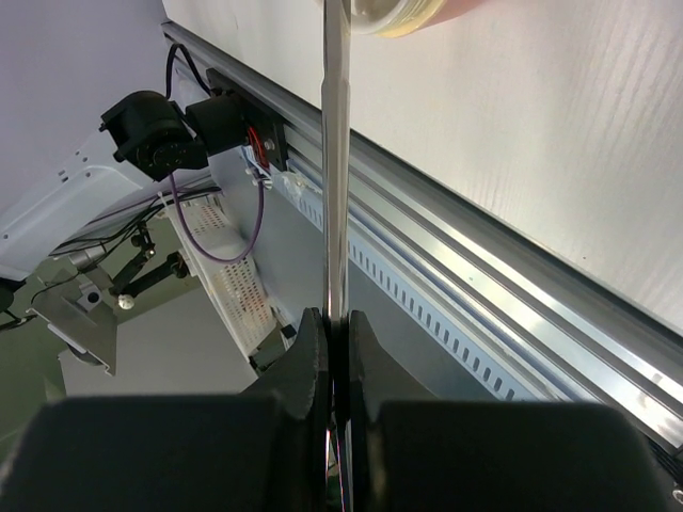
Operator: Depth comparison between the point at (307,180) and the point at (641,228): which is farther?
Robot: The point at (307,180).
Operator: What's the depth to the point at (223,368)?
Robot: 243.0 centimeters.
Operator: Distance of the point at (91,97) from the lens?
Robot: 68.3 centimeters.
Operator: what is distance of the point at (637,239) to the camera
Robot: 18.0 centimeters.
